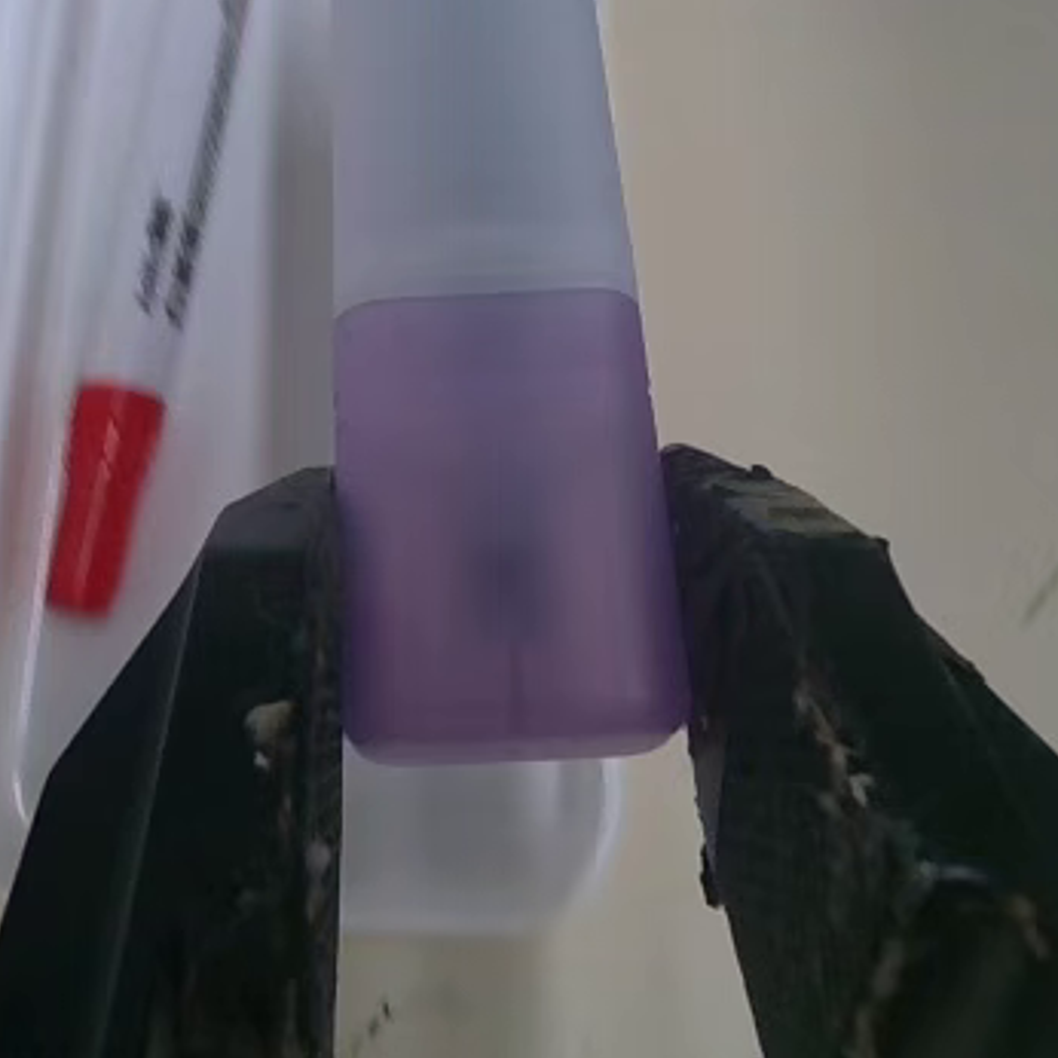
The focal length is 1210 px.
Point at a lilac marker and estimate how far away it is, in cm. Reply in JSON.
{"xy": [512, 619], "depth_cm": 8.7}
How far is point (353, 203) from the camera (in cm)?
10.6
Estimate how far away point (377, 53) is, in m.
0.111
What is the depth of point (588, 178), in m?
0.103
